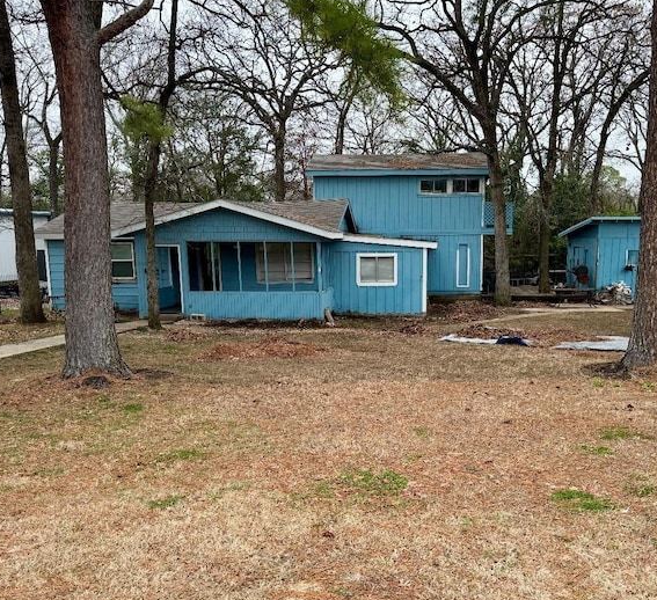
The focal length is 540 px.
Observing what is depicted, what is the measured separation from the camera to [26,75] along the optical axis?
949 inches

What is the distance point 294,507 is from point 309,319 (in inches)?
420

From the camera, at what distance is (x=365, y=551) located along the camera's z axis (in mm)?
3010

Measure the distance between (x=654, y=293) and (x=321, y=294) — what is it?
815 centimetres

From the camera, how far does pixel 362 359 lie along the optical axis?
9277mm

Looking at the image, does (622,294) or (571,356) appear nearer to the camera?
(571,356)

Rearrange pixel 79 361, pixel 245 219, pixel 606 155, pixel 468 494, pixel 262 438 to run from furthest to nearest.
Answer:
1. pixel 606 155
2. pixel 245 219
3. pixel 79 361
4. pixel 262 438
5. pixel 468 494

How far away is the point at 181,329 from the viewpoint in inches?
512

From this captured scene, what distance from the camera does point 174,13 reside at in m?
10.9

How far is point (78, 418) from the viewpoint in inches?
220

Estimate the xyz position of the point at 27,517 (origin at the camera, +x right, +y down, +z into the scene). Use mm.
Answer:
(-1978, 1426, 3445)

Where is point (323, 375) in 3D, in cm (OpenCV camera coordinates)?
(-7, 110, 777)

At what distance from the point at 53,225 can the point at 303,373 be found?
41.8 ft

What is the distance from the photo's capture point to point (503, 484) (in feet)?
12.9

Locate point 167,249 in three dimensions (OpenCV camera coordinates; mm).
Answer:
(-4924, -1536, 16329)

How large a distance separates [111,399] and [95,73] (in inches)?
163

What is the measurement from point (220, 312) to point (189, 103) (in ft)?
18.2

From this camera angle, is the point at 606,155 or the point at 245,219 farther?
the point at 606,155

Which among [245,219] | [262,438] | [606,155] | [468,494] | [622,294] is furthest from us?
[606,155]

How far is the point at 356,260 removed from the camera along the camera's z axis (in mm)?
15581

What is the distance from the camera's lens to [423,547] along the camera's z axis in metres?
3.05

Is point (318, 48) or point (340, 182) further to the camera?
point (340, 182)

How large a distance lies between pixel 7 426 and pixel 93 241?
8.32 feet
